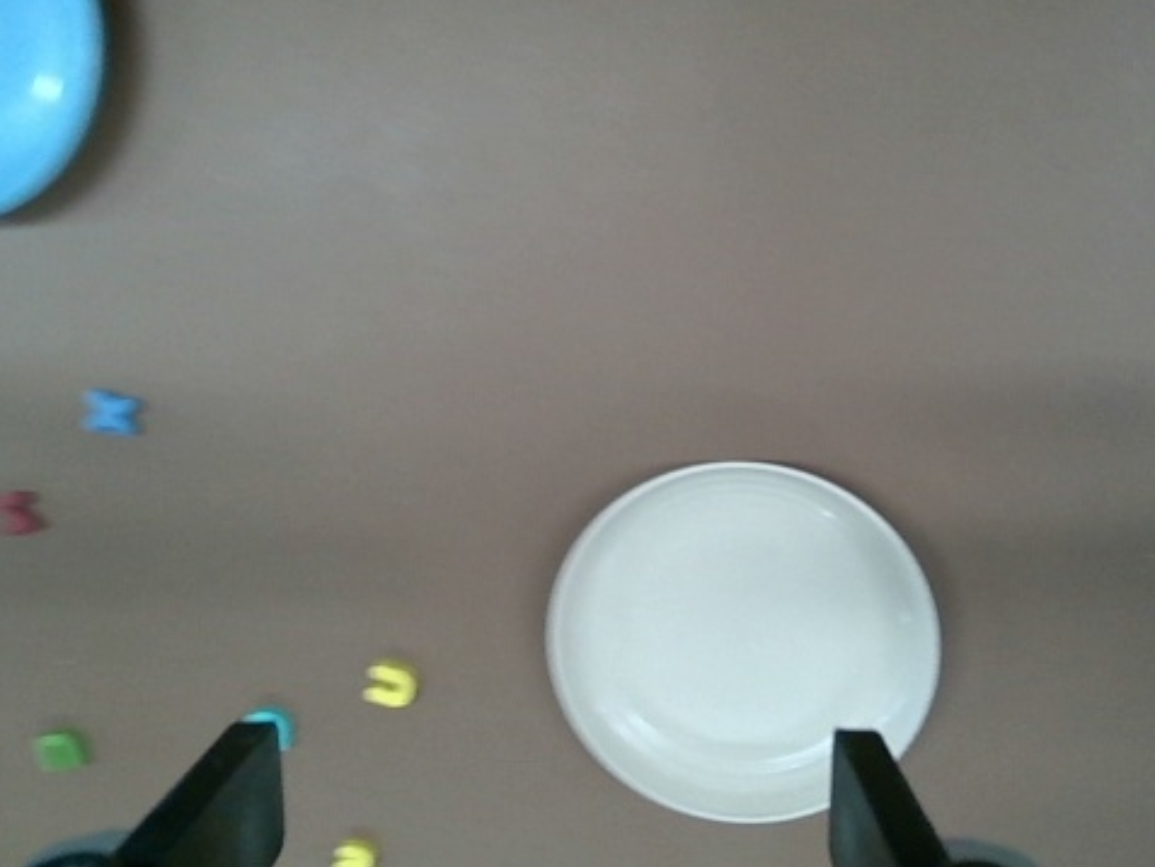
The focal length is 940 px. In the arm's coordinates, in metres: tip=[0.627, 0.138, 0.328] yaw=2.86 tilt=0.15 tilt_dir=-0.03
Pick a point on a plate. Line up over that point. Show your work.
Plate: at (742, 611)
Going straight down, the gripper lands at: (690, 425)
Gap right in the image ≈ 0.028 m
Gap up in the image ≈ -0.099 m
Image right, in the arm's axes = (cos(yaw), sin(yaw)) = (cos(2.86), sin(2.86)) = (-0.961, 0.278)
Image up, in the arm's axes = (-sin(yaw), cos(yaw)) = (-0.278, -0.961)
Move = gap right × image right + gap up × image up = 0.028 × (-0.961, 0.278) + (-0.099) × (-0.278, -0.961) = (0.001, 0.103) m
New position = tip + move = (0.627, 0.138) + (0.001, 0.103) = (0.628, 0.241) m
Distance to move = √(0.001² + 0.103²) = 0.103 m
Lined up before moving (within 0.02 m)? 0.103 ≥ 0.02, so no
